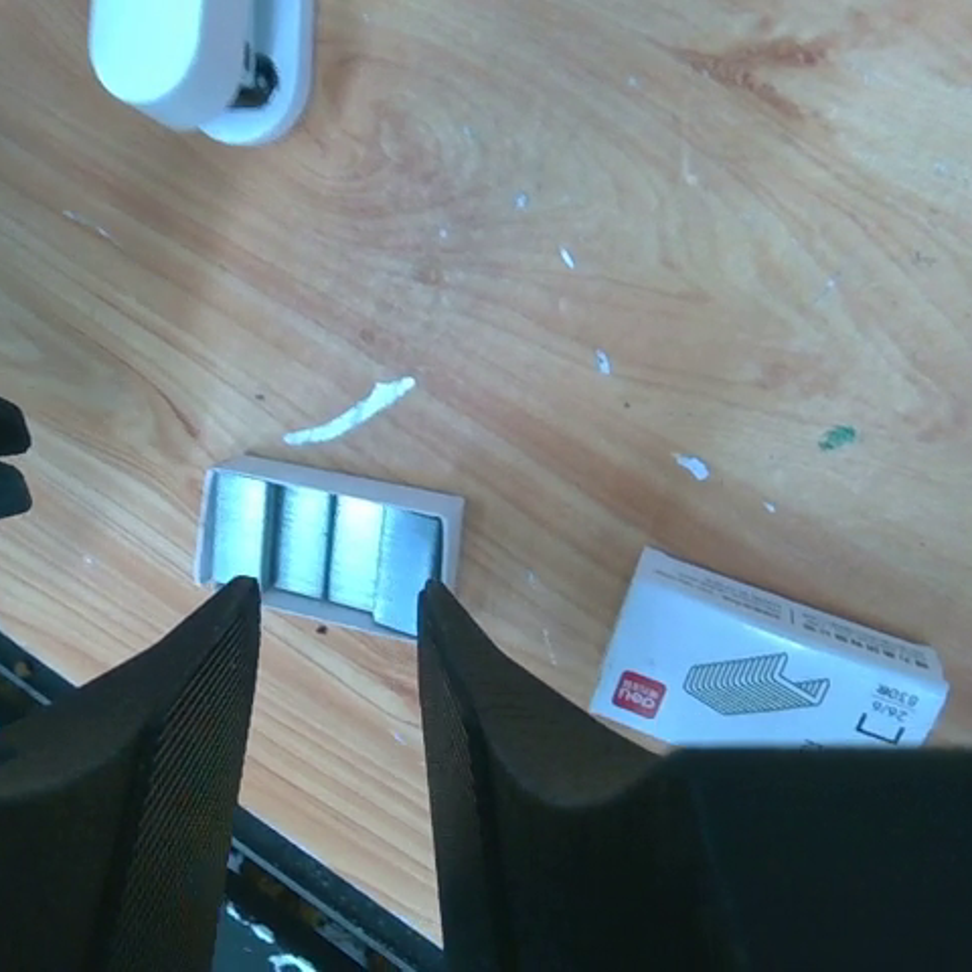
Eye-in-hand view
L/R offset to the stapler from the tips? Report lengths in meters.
Left: 0.022 m.

